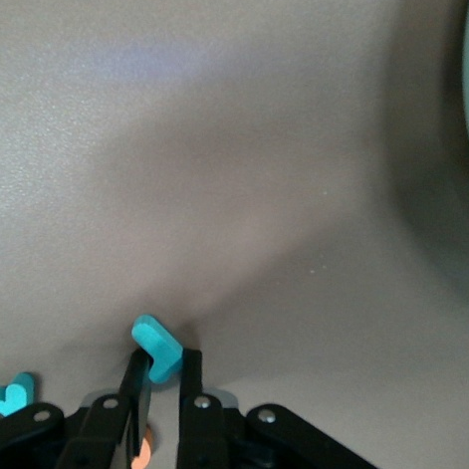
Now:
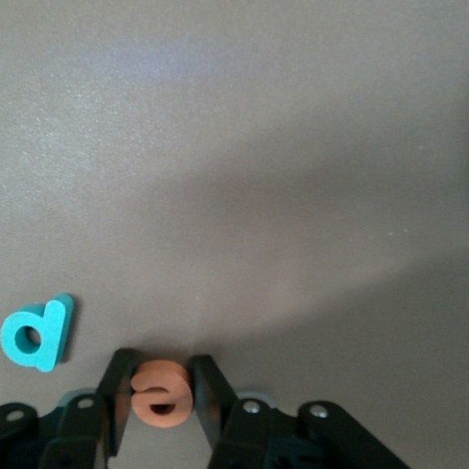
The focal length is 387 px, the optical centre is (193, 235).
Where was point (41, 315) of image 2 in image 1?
[3, 399]
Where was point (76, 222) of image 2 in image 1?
[20, 307]
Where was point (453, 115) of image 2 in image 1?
[349, 160]
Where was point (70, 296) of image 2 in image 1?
[28, 374]
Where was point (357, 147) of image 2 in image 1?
[270, 201]
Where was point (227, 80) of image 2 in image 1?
[138, 157]
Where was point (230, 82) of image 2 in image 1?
[142, 158]
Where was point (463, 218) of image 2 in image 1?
[373, 248]
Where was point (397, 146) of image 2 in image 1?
[305, 195]
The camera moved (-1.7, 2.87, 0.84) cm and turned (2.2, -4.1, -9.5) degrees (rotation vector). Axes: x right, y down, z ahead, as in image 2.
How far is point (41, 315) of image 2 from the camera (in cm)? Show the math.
Match in image 1: (3, 399)
Lens distortion: small
With the camera's turn undone = (3, 399) rotated by (-2.2, 4.1, 9.5) degrees = (9, 380)
Parallax in y = 380 - 315 = 65 px
Pixels from centre = 380 - 235 = 145 px
Depth = (focal length × move down - pixels from centre × move ahead) / parallax = (387 × 2.87 - 145 × 0.84) / 65 = (1110.69 - 121.8) / 65 = 988.89 / 65 = 15.2 cm
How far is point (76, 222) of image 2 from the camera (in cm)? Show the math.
Match in image 1: (20, 307)
Lens distortion: small
With the camera's turn undone = (20, 307) rotated by (-2.2, 4.1, 9.5) degrees = (41, 293)
Parallax in y = 293 - 222 = 71 px
Pixels from centre = 293 - 235 = 58 px
Depth = (focal length × move down - pixels from centre × move ahead) / parallax = (387 × 2.87 - 58 × 0.84) / 71 = (1110.69 - 48.72) / 71 = 1061.97 / 71 = 15.0 cm
